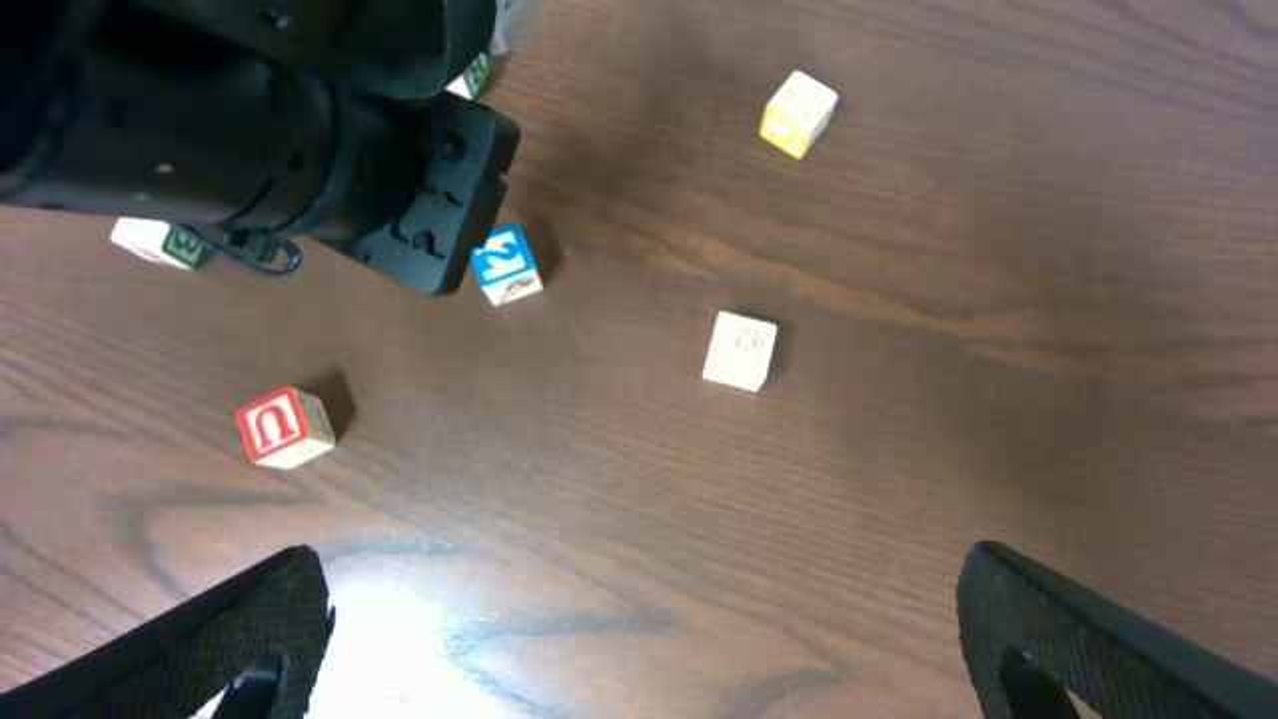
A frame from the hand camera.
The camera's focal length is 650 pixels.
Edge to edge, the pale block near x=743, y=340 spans 1.2 inches.
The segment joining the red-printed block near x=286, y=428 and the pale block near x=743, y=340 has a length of 9.1 inches.
